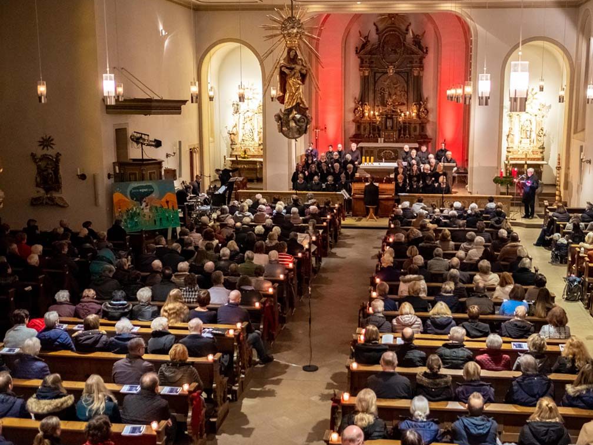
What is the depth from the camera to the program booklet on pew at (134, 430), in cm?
635.2
